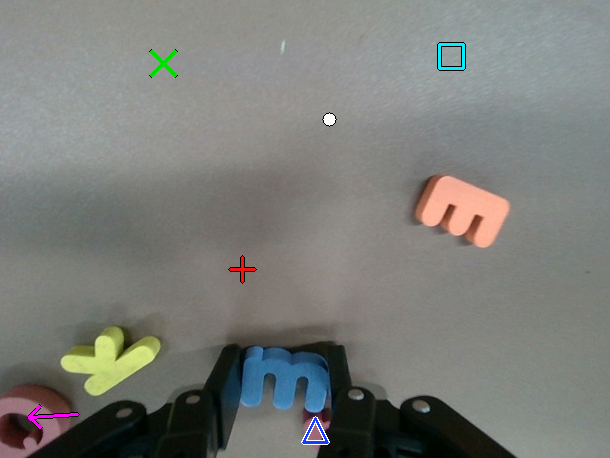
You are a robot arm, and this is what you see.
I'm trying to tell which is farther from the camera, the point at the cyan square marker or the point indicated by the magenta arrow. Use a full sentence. Of the pair the point at the cyan square marker and the point indicated by the magenta arrow, the one farther out is the point indicated by the magenta arrow.
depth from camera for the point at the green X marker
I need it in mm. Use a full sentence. Measured from the camera, the point at the green X marker is 129 mm away.
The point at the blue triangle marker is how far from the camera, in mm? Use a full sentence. The camera sees the point at the blue triangle marker at a depth of 158 mm.
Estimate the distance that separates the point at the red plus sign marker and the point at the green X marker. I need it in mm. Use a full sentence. The segment joining the point at the red plus sign marker and the point at the green X marker has a length of 81 mm.
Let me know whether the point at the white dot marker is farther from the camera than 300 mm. nope
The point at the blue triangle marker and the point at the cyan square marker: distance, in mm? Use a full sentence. In the real scene, the point at the blue triangle marker and the point at the cyan square marker are separated by 159 mm, point to point.
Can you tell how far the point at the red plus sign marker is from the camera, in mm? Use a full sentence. From the lens, the point at the red plus sign marker is about 149 mm away.
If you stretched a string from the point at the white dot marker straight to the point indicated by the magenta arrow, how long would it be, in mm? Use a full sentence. The point at the white dot marker and the point indicated by the magenta arrow sit about 180 mm from each other.
